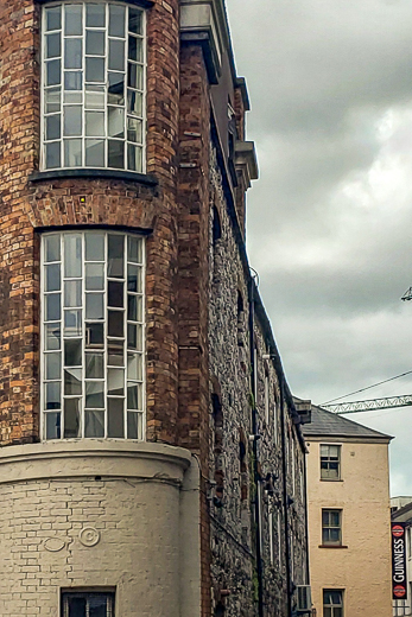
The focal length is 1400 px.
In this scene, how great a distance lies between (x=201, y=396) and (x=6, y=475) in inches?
114

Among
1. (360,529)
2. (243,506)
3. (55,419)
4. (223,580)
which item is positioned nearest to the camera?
(55,419)

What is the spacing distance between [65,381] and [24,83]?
3920mm

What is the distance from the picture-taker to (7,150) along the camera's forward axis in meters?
18.1

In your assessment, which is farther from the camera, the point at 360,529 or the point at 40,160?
the point at 360,529

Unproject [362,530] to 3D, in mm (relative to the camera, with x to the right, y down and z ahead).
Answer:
(7839, 11173, 71243)

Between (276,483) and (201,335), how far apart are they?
18680 millimetres

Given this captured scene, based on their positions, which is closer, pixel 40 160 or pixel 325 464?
pixel 40 160

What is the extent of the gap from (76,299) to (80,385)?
1.07 metres

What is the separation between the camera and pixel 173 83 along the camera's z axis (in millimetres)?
18789

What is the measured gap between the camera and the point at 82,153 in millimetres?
17807

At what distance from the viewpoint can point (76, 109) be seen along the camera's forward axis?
17920 millimetres

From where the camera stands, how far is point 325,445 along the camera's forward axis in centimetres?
7278

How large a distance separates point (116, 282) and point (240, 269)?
9966 mm

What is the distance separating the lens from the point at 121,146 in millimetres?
17977

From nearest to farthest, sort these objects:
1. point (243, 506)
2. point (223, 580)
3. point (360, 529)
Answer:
point (223, 580)
point (243, 506)
point (360, 529)

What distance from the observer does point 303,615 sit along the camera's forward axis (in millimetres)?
47026

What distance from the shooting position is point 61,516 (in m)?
16.6

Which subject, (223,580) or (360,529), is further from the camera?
(360,529)

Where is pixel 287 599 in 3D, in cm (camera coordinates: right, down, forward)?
(225, 804, 3902)

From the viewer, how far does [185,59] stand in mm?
19358

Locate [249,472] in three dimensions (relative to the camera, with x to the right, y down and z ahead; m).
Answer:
(0.86, 3.26, 27.96)

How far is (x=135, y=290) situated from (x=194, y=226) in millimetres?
1605
